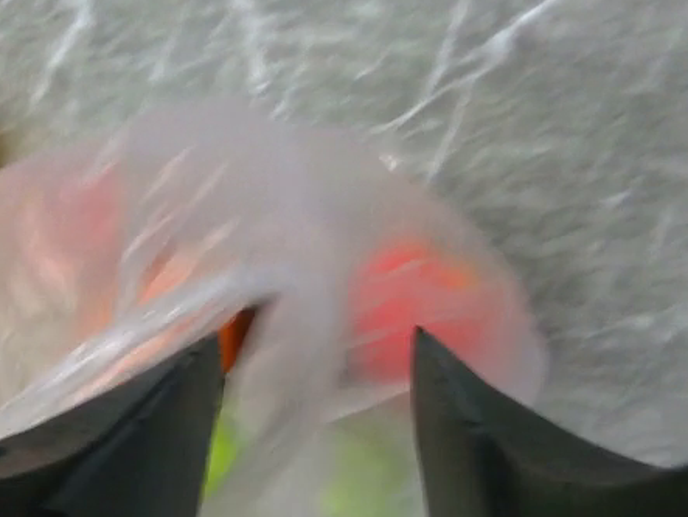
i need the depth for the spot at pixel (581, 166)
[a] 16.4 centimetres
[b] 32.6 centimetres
[b]
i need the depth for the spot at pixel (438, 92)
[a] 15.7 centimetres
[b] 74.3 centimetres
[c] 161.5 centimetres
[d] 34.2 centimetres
[d]
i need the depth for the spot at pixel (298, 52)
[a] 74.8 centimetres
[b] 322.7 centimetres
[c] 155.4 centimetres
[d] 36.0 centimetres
[d]
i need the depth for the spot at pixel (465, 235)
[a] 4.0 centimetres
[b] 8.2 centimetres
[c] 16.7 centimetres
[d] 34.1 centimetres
[d]
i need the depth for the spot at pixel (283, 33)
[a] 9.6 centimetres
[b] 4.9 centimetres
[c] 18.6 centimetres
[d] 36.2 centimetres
[d]
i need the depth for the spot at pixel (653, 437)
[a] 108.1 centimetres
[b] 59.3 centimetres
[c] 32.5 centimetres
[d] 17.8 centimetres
[c]
